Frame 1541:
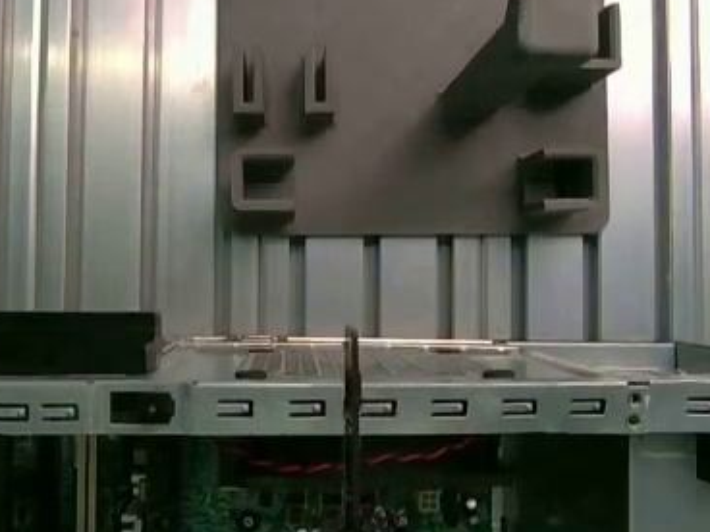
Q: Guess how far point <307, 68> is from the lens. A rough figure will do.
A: about 39 centimeters
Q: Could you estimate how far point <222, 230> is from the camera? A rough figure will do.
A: about 40 centimeters
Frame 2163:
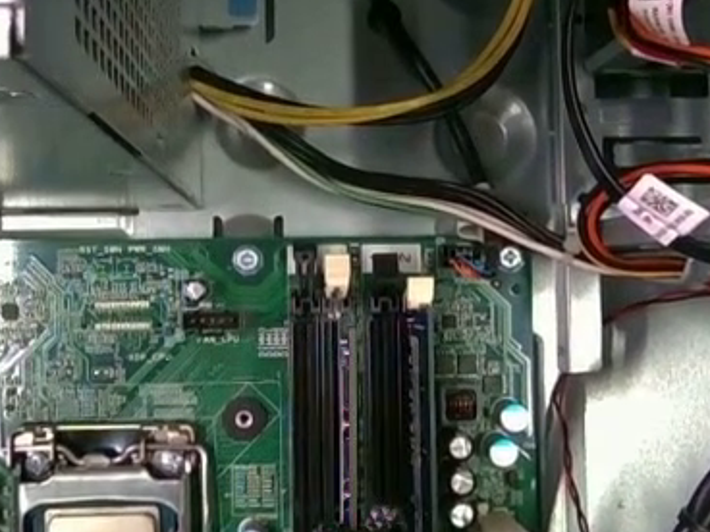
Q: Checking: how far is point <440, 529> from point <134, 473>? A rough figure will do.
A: about 8 centimeters
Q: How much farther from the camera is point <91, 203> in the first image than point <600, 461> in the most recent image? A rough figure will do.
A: 16 centimeters
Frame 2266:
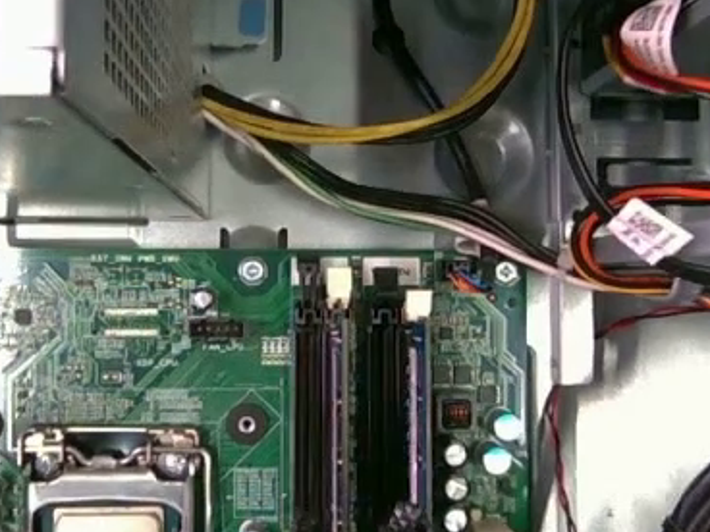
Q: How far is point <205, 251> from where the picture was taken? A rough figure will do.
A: about 22 centimeters
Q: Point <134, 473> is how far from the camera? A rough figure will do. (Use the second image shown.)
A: about 20 centimeters
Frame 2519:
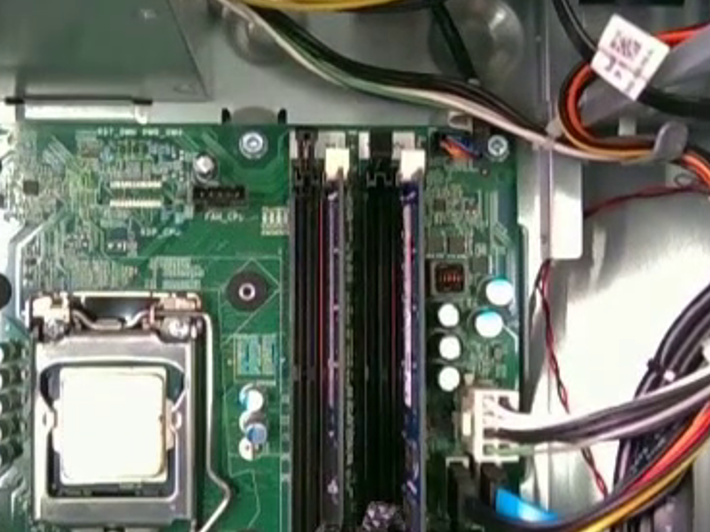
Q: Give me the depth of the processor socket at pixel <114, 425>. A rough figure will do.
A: about 21 centimeters
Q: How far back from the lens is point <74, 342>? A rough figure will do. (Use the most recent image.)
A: about 21 centimeters
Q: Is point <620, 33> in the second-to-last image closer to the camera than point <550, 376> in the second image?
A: yes
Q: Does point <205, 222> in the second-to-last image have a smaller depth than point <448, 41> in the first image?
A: yes
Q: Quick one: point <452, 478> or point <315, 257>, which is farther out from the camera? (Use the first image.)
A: point <315, 257>
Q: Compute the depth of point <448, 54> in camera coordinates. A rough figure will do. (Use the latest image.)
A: about 24 centimeters
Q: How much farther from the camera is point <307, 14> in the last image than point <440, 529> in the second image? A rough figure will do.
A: 3 centimeters
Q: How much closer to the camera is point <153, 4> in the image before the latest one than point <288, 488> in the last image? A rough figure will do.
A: 9 centimeters
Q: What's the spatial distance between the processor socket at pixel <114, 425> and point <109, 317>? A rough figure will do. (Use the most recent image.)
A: about 3 centimeters
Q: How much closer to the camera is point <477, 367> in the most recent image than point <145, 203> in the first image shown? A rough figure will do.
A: 17 centimeters
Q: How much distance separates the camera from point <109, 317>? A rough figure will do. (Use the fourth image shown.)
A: about 22 centimeters
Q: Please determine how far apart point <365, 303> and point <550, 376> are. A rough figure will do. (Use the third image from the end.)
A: about 6 centimeters
